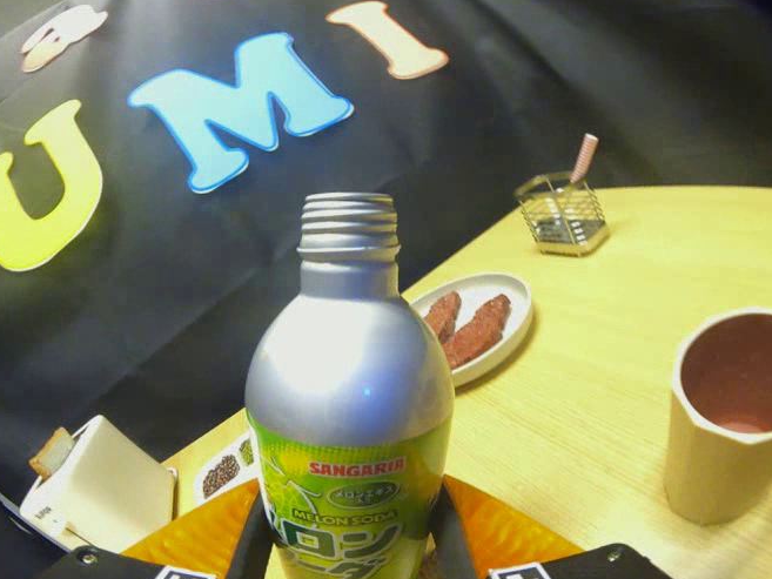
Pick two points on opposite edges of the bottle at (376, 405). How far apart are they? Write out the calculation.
Real size: about 5.6 cm
Edges: (247, 405), (451, 405)
Size in pixels = 451 - 247 = 204 px
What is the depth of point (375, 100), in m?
0.645
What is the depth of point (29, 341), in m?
0.509
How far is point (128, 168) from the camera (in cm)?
52.3
